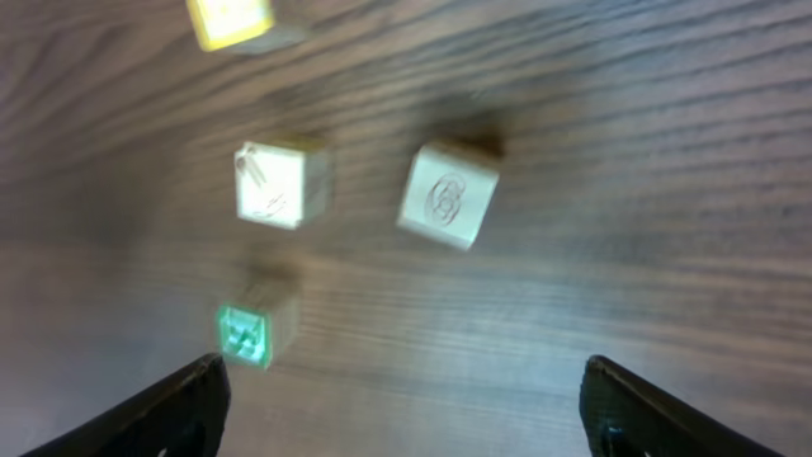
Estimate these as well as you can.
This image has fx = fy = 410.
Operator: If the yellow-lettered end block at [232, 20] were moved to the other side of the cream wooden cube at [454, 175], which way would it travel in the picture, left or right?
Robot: Right
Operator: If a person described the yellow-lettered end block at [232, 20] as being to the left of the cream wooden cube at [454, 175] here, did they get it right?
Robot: Yes
